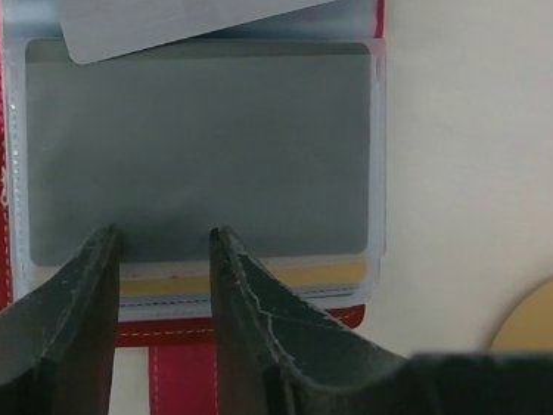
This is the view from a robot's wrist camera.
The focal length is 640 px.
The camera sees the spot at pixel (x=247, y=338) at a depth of 86 millimetres.
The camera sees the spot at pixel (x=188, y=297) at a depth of 159 millimetres.
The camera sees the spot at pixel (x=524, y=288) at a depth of 215 millimetres.
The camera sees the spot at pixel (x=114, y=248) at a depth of 123 millimetres.
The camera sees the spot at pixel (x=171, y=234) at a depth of 153 millimetres.
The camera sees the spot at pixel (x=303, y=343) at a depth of 84 millimetres.
